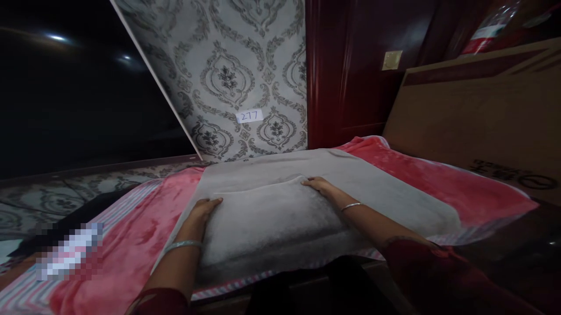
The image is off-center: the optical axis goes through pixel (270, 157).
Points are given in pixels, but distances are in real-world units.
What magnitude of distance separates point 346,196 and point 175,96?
2.609ft

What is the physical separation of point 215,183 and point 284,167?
1.053 ft

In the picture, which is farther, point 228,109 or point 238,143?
point 238,143

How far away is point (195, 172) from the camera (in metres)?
0.723

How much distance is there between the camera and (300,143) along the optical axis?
0.848 metres

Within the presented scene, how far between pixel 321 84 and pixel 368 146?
1.678 ft

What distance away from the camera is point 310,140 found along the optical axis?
82.6 cm

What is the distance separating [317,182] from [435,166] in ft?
1.894

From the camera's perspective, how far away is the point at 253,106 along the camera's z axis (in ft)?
2.219

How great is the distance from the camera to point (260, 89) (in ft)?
2.092

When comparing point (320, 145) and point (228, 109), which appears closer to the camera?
point (228, 109)

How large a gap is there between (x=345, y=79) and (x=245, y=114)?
513 millimetres

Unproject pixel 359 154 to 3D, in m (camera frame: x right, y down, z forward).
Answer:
(0.472, -0.022, 0.747)

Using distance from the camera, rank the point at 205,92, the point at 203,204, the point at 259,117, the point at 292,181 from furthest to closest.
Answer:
1. the point at 259,117
2. the point at 205,92
3. the point at 292,181
4. the point at 203,204

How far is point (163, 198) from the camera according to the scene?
1.955ft

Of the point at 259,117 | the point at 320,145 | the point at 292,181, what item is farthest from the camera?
the point at 320,145

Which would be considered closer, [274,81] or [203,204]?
[203,204]

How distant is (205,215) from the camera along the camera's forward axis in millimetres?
390

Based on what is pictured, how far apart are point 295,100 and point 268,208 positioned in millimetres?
652

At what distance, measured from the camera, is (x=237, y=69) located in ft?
1.902

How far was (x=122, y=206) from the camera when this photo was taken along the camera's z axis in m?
0.605

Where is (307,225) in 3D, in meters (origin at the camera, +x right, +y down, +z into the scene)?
(0.096, 0.227, 0.362)

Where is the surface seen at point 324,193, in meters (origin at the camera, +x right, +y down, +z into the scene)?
(0.163, 0.142, 0.421)
